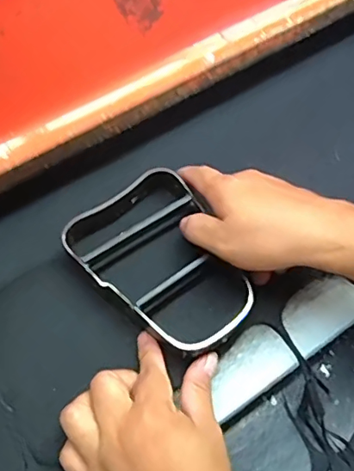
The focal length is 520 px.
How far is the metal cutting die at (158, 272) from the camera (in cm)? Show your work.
Edge pixels: (104, 201), (231, 337)
True span: about 14.3 cm
Apparent span = sqrt((231 - 104)^2 + (337 - 201)^2) = 186 px
Depth = focal length * true span / apparent span = 520 * 14.3 / 186 = 40.0 cm
